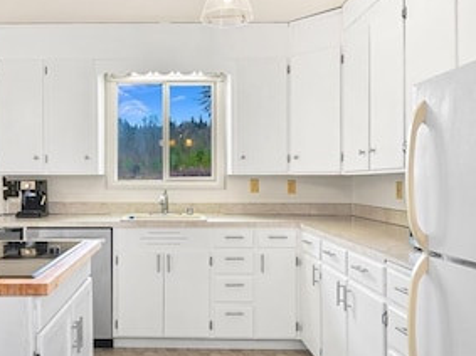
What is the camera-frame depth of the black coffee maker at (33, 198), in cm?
396.5
